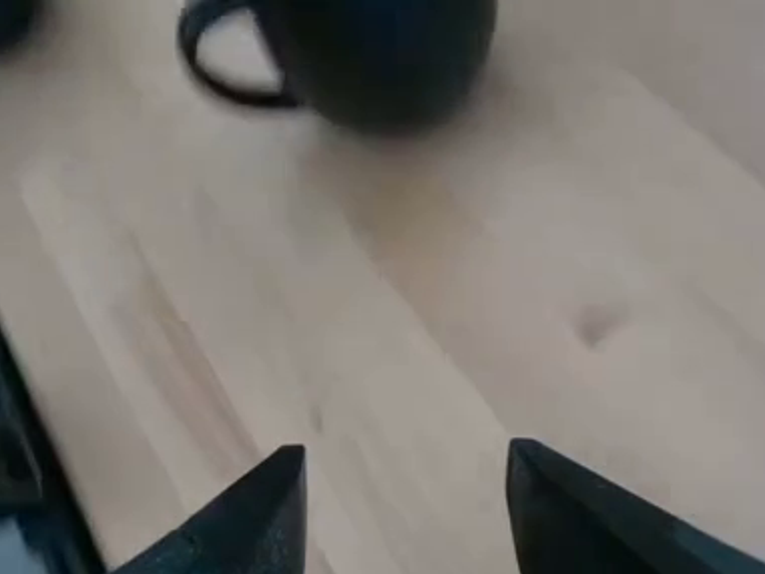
Input: Quick check: fingertips to the handle at (258,97), along the approach axis, how far? Roughly is fine. Tell me briefly.
Output: Approx. 27 cm.
Input: Would you say the handle at (258,97) is left or right of the gripper? Tell me briefly.
Output: My answer: left.
Input: With 9.3 cm more along my pointing direction, would I still be short of the black mug at (378,59)? Return a boolean.
Output: True
